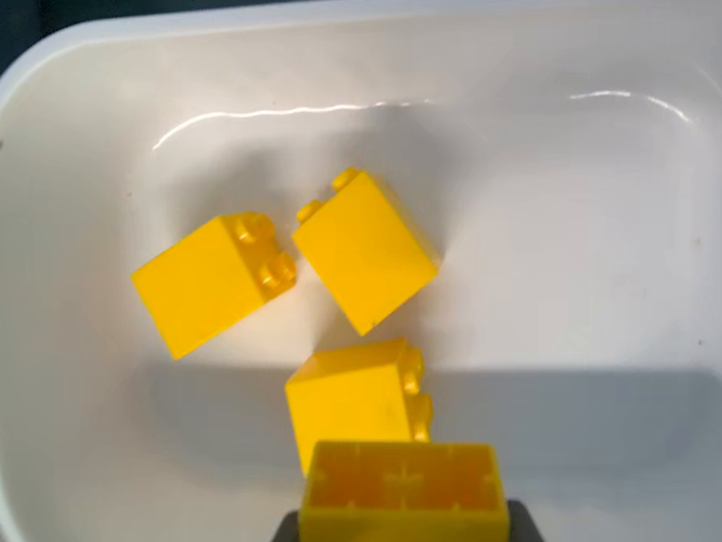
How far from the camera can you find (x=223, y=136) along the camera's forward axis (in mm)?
202

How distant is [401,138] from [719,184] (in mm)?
107

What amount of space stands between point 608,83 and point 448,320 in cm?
9.4

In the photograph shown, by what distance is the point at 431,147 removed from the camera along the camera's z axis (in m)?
0.190

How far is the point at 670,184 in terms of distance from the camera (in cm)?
17.6

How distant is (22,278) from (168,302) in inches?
1.65

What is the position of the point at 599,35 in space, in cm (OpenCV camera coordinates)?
(6.4, -6.0, 13.7)

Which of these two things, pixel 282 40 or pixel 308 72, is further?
pixel 308 72

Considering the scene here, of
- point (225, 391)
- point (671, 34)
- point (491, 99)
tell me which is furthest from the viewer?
point (225, 391)

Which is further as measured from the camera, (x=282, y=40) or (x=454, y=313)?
(x=454, y=313)

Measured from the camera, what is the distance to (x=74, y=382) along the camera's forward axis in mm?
187

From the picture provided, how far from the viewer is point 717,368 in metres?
0.177

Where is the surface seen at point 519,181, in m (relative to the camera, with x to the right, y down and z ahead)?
(0.057, -0.030, 0.186)

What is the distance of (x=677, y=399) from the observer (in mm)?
182

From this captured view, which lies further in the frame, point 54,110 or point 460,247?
point 460,247

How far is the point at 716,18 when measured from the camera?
0.396 feet

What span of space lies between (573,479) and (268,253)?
5.23 inches

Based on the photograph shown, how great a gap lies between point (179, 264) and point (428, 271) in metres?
0.083

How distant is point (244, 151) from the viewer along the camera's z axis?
0.202m

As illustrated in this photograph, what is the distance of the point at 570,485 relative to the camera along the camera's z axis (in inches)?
7.56

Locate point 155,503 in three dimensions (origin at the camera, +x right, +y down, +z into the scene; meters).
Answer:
(-0.071, 0.075, 0.197)

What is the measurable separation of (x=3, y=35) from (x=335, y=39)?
0.121 m

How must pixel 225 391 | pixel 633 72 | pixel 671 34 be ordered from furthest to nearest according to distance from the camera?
1. pixel 225 391
2. pixel 633 72
3. pixel 671 34
